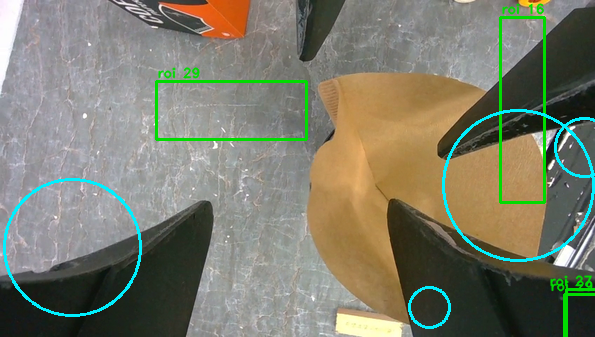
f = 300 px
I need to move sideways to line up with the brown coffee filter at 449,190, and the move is 7.9cm to the right.
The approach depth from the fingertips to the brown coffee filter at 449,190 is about 1.1cm.
